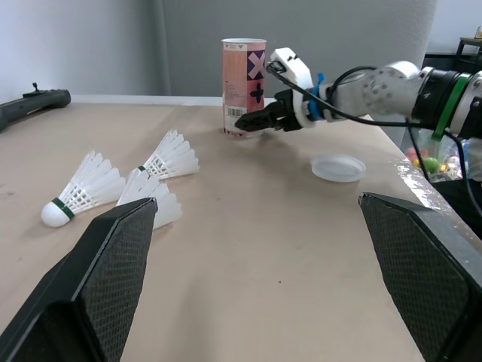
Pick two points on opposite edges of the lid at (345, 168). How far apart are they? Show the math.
Actual size ≈ 7.1 cm
Endpoints: (312, 168), (365, 168)
Apparent size = 365 - 312 = 53 px
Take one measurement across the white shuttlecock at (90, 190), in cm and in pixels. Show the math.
Actual size ≈ 7.5 cm
Endpoints: (62, 225), (111, 166)
Apparent size = √((111 - 62)² + (225 - 166)²) = 77 px
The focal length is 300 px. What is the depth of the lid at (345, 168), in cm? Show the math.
Depth = focal length · actual size / apparent size = 300 · 7.1 / 53 = 40.2 cm
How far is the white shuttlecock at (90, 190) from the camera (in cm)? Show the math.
Depth = focal length · actual size / apparent size = 300 · 7.5 / 77 = 29.2 cm
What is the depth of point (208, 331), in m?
0.19
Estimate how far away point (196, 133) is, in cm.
52.1
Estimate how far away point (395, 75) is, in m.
0.34
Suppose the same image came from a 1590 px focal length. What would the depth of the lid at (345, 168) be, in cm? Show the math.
Depth = focal length · actual size / apparent size = 1590 · 7.1 / 53 = 213.0 cm
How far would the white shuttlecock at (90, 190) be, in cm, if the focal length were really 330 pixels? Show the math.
Depth = focal length · actual size / apparent size = 330 · 7.5 / 77 = 32.1 cm
